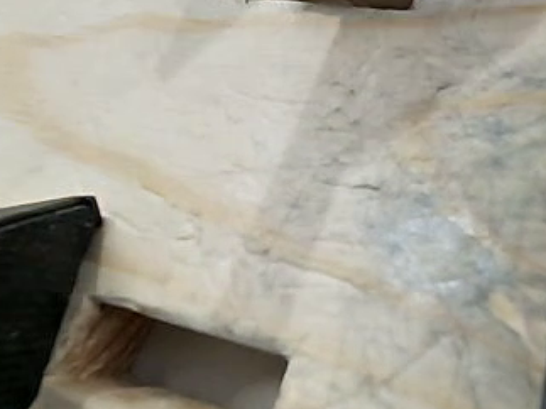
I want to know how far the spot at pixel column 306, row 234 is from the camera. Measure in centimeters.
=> Estimated at 8.2 cm.
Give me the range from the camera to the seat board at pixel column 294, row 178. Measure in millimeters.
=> The camera is 88 mm from the seat board at pixel column 294, row 178.
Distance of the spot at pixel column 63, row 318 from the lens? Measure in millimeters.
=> That's 91 mm.
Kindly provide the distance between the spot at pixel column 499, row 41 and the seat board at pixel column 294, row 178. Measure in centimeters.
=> Roughly 5.0 cm.
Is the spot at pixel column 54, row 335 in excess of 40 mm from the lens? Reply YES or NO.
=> YES
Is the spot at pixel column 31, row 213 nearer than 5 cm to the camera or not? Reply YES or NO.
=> NO
